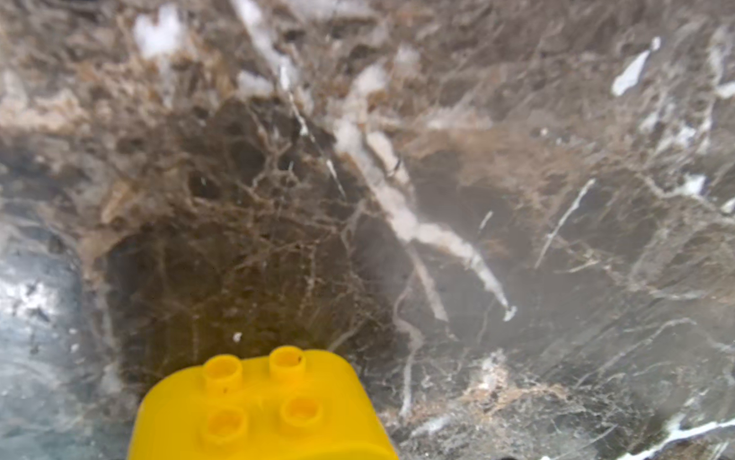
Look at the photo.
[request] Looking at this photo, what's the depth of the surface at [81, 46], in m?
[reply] Maybe 0.062 meters.
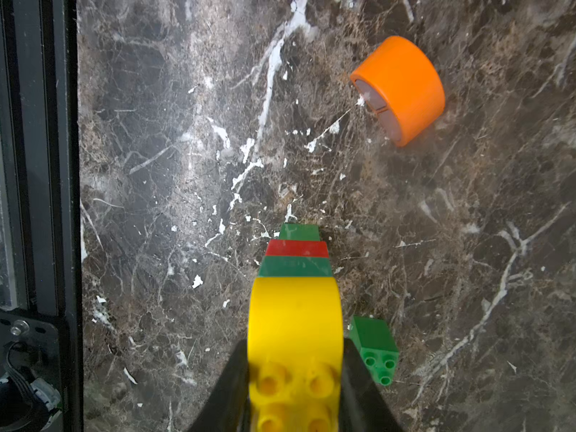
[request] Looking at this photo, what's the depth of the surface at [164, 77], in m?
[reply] Maybe 0.191 meters.
